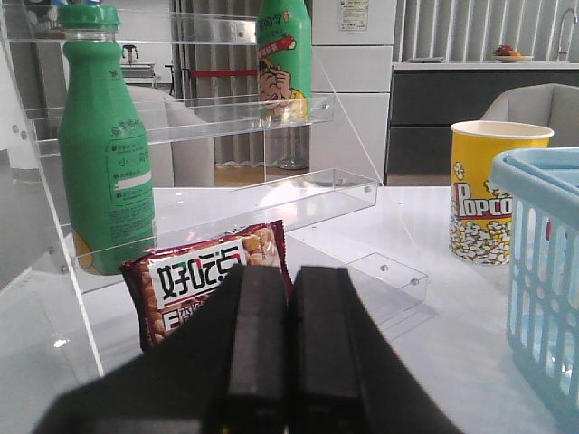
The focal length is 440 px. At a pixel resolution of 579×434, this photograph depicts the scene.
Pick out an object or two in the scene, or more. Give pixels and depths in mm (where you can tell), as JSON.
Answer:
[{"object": "popcorn cup", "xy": [488, 189]}, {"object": "green bottle", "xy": [104, 144], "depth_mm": 332}, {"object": "maroon snack bag", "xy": [204, 279], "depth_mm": 350}]

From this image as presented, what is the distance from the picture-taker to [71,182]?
342mm

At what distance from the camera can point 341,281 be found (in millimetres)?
105

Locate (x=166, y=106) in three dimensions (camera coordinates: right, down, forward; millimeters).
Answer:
(-120, -88, 432)

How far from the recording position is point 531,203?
1.039 feet

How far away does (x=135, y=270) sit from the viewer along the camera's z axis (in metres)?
0.327

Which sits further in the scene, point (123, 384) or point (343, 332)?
point (343, 332)

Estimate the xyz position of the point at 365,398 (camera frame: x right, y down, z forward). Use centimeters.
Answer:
(1.2, 3.1, 6.8)

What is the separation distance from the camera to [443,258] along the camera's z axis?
0.622m

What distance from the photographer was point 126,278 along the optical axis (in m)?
0.330

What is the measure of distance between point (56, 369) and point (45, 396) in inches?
1.38

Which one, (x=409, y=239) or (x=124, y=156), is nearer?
(x=124, y=156)

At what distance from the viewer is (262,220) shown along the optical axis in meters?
0.432

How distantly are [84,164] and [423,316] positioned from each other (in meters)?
0.370

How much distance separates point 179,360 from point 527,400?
0.392 meters

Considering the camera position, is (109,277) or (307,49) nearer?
(109,277)

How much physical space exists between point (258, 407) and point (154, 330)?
11.19 inches

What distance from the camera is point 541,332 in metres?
0.361
